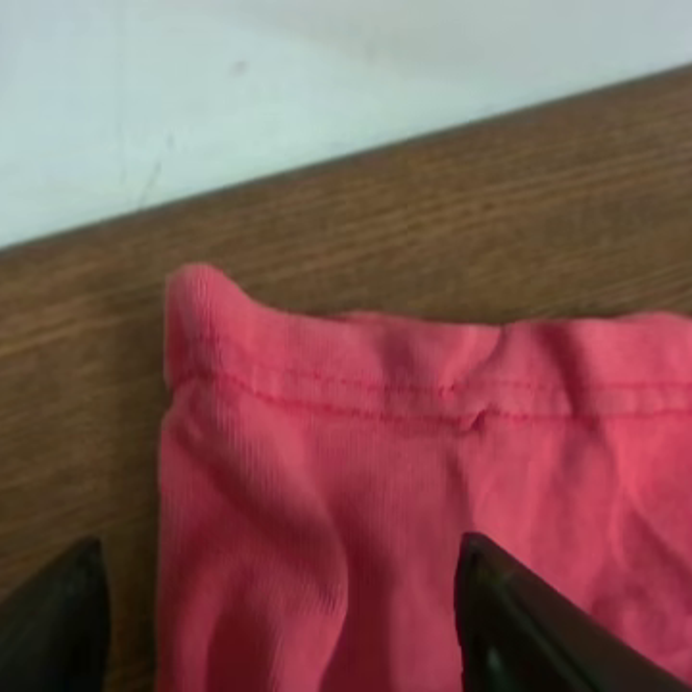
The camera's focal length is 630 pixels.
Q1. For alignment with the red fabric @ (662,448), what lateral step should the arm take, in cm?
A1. right: 7.4

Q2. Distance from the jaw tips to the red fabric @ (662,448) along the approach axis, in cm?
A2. 2.9

